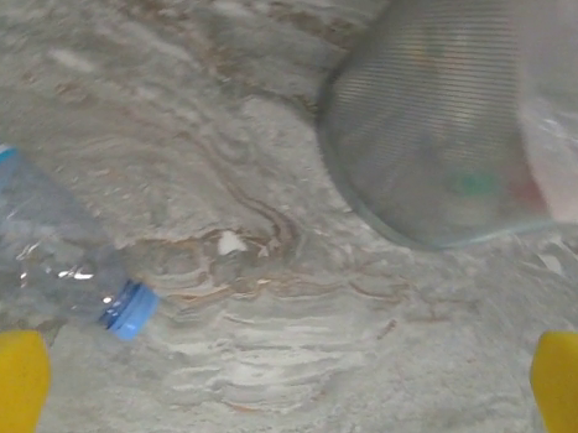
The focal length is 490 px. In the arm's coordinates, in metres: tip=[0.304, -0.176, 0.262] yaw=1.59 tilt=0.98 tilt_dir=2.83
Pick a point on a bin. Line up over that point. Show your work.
Bin: at (462, 115)
Going straight down, the gripper lands at: (112, 394)
Gap right in the picture ~ 0.167 m
Gap up in the picture ~ 0.158 m
Picture right, in the arm's axes = (cos(yaw), sin(yaw)) = (cos(1.59), sin(1.59)) = (-0.019, 1.000)
Picture up, in the arm's axes = (-sin(yaw), cos(yaw)) = (-1.000, -0.019)
Move = gap right * picture right + gap up * picture up = 0.167 * (-0.019, 1.000) + 0.158 * (-1.000, -0.019) = (-0.161, 0.164) m
Target = tip + move = (0.304, -0.176) + (-0.161, 0.164) = (0.143, -0.012) m
Distance to move = sqrt((-0.161)**2 + 0.164**2) = 0.230 m
Lined up before the move (within 0.02 m)? 0.230 >= 0.02, so no
